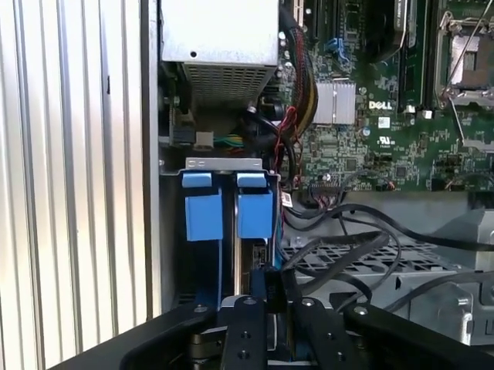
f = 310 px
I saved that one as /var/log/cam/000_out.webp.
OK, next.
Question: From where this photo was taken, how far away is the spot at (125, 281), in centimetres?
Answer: Judging by eye, the spot at (125, 281) is 32.2 centimeters from the camera.

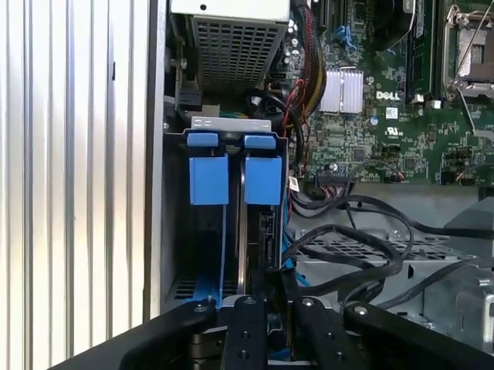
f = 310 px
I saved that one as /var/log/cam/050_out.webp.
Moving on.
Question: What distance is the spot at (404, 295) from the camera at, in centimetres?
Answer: Along the camera's viewing axis, the spot at (404, 295) is 23.3 centimeters out.

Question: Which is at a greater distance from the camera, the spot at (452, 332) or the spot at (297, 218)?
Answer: Given the spot at (452, 332) and the spot at (297, 218), the farther one from the lens is the spot at (297, 218).

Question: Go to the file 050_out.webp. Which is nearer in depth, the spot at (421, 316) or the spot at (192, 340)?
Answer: Comparing the spot at (421, 316) with the spot at (192, 340), the nearer to the camera is the spot at (192, 340).

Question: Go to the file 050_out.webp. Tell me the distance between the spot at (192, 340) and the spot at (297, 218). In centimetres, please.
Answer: The actual distance between the spot at (192, 340) and the spot at (297, 218) is close to 23.8 centimeters.

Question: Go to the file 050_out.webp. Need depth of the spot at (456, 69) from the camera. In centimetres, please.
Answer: The camera sees the spot at (456, 69) at a depth of 32.9 centimeters.

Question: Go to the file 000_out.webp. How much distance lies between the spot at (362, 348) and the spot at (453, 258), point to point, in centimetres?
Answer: The actual distance between the spot at (362, 348) and the spot at (453, 258) is close to 24.7 centimeters.

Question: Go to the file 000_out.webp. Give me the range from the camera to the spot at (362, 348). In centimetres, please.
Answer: Relative to the camera, the spot at (362, 348) sits at a depth of 9.5 centimeters.

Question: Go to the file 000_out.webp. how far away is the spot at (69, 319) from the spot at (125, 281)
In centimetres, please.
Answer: The vector from the spot at (125, 281) to the spot at (69, 319) has a length of 6.9 centimeters.

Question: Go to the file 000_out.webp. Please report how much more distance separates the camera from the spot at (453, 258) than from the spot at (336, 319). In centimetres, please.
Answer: The spot at (453, 258) is more remote from the camera than the spot at (336, 319) by 18.8 centimeters.

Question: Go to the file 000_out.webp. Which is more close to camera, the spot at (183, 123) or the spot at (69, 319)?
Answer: Measured from the camera, the closer of the spot at (183, 123) and the spot at (69, 319) is the spot at (183, 123).

